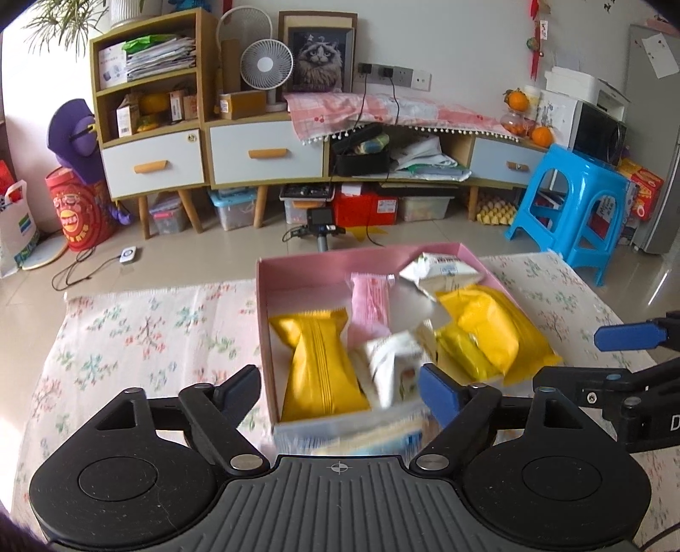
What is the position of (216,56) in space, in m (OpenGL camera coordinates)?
(-0.423, 0.809, -0.796)

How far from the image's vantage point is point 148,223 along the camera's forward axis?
1017 mm

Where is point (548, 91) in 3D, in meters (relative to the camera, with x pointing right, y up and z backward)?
(0.967, 0.939, -1.013)

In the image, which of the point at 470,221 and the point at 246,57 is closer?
the point at 246,57

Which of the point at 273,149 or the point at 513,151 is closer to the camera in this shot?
the point at 273,149

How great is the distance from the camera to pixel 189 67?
2.236ft

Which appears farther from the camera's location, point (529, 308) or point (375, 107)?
point (375, 107)

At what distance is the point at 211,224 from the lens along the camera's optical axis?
1.11m

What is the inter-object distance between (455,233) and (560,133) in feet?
2.36

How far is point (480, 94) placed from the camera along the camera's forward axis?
43.71 inches

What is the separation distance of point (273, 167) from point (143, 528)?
41.03 inches

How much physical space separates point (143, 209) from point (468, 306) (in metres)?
1.14

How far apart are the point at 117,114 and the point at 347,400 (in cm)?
111.0

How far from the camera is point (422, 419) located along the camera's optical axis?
20.3cm

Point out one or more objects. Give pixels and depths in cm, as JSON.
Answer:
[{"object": "blue plastic stool", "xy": [570, 200], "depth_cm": 83.5}]

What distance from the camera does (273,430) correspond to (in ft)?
0.61

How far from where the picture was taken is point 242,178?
0.96 m

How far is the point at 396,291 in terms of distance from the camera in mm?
368
